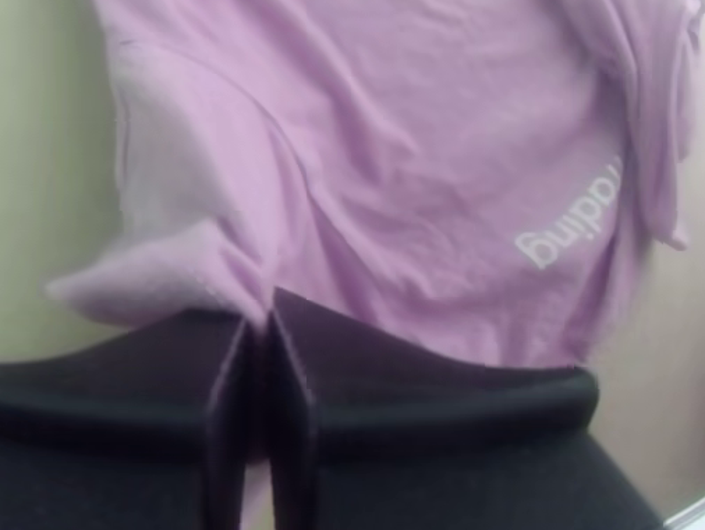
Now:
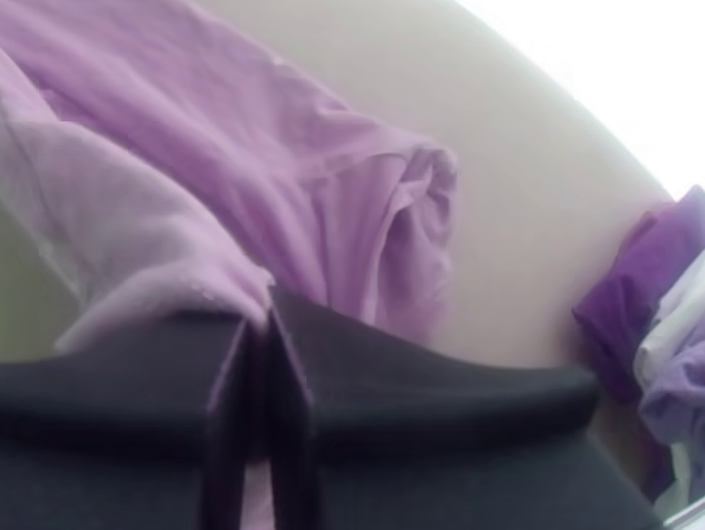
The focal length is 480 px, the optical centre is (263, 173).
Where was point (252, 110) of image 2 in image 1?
out of view
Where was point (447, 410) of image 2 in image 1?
on the gripper
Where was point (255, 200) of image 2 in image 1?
out of view
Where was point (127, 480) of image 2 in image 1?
on the gripper
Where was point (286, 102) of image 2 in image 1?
out of view
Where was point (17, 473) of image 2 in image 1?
on the gripper
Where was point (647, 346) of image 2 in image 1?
out of view
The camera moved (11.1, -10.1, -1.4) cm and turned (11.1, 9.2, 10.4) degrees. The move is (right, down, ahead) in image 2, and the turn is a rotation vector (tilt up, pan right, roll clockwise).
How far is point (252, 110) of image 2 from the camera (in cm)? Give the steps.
Same point in image 1: out of view, so can't triangulate
Estimated depth ≈ 28.6 cm
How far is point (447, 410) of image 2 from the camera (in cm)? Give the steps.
Same point in image 1: it moves with the camera, so can't triangulate
Estimated depth ≈ 4.0 cm
